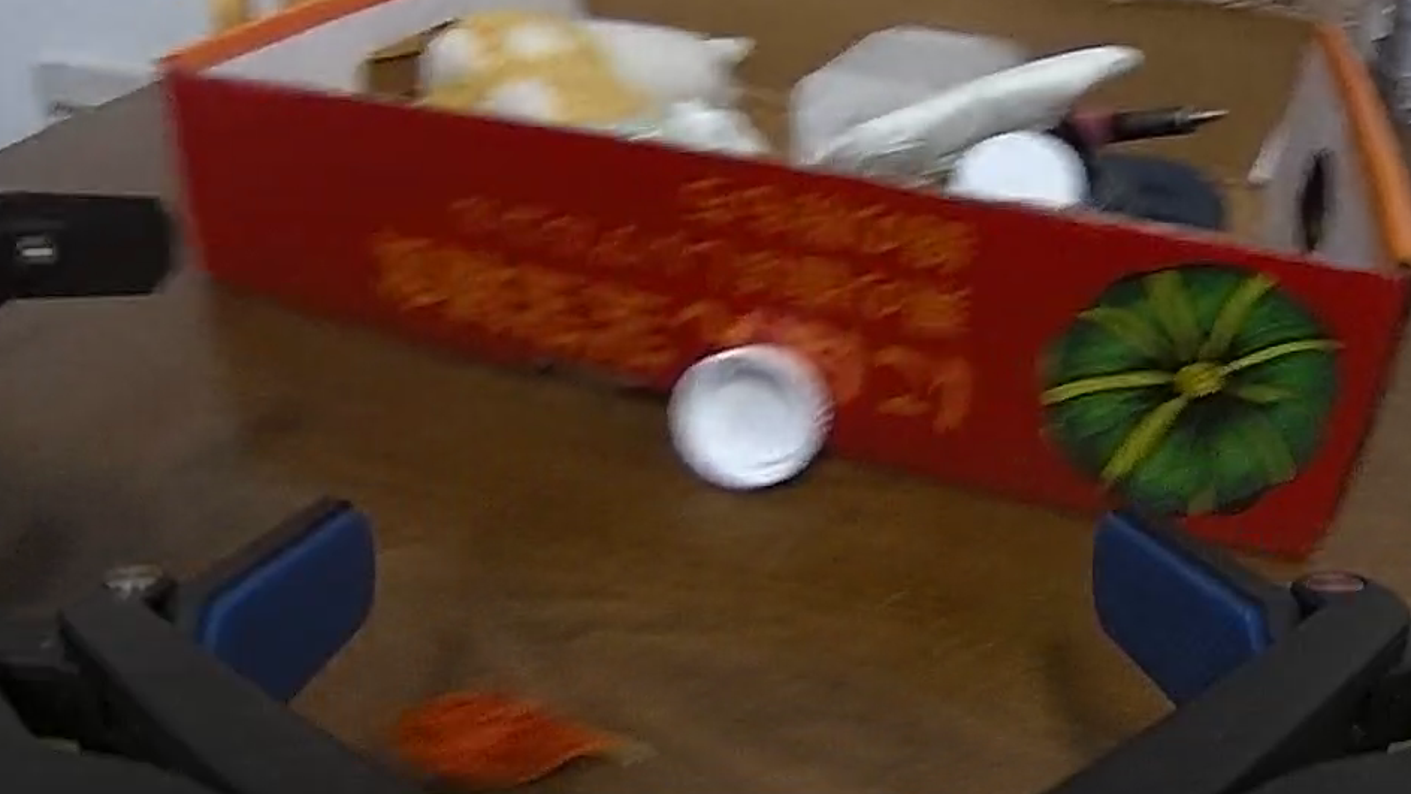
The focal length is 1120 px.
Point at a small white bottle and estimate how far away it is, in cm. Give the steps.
Location: (751, 413)
Endpoints: (670, 435), (828, 403)
Size in pixels = √((828 − 670)² + (435 − 403)²) = 161 px
Physical size ≈ 3.5 cm
Depth = focal length × physical size / size in pixels = 1120 × 3.5 / 161 = 24.3 cm
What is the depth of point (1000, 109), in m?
0.256
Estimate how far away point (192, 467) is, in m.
0.238
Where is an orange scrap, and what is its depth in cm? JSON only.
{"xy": [504, 734], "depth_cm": 16.6}
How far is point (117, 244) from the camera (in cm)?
18.0
